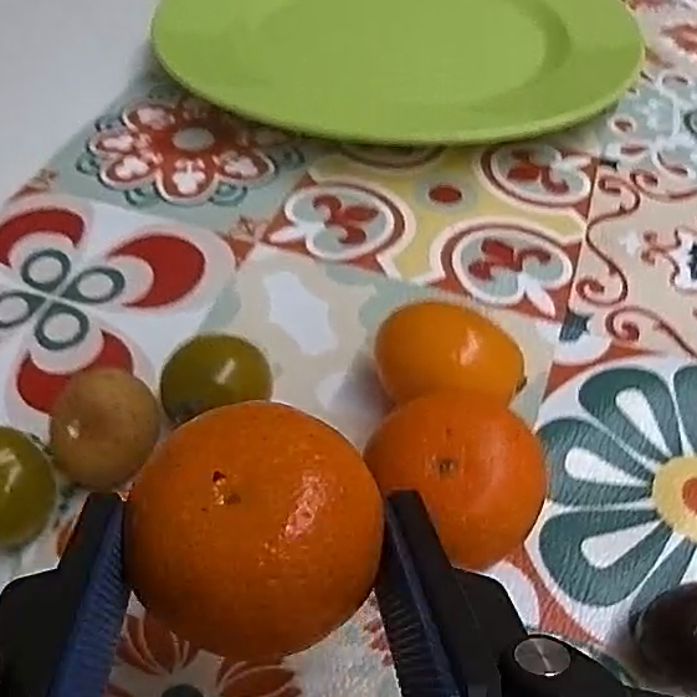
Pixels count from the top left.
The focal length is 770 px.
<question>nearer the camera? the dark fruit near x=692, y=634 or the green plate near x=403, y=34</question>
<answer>the dark fruit</answer>
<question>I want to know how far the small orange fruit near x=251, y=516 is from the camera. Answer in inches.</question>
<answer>3.9 in</answer>
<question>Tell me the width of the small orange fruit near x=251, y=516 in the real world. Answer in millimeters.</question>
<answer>36 mm</answer>
